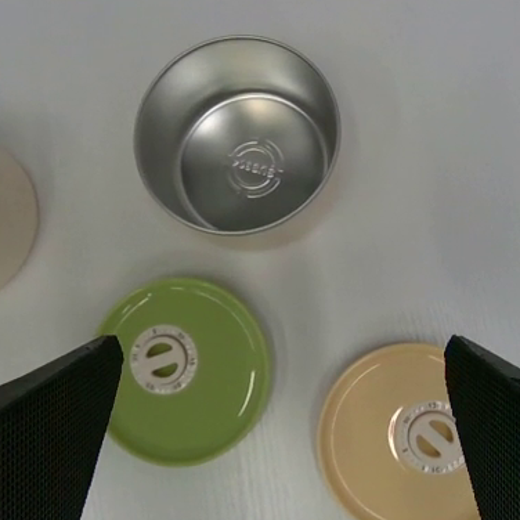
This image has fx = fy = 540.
Query: Cutting the photo along a vertical line between the green lid @ (195, 383) and the tan lid @ (392, 459), which half, left or right, would the green lid @ (195, 383) end up in?
Result: left
Query: Which horizontal direction in the image must a gripper holding the tan lid @ (392, 459) go to deliver it to the green lid @ (195, 383), left or right?
Result: left
